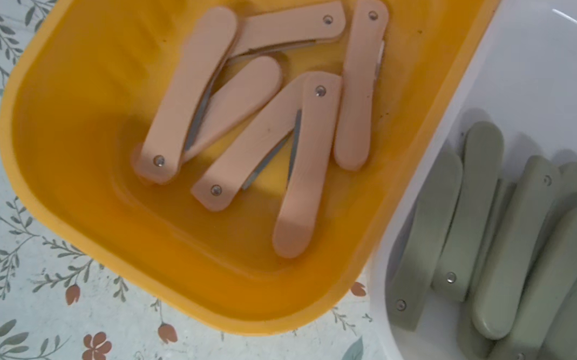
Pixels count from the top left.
For the spot at [421, 328] versus the spot at [434, 101], closer to the camera is the spot at [434, 101].
Measured from the camera, the spot at [110, 337] is 8.1 inches away.
From the viewpoint of this photo, the spot at [522, 336] is 7.2 inches away.
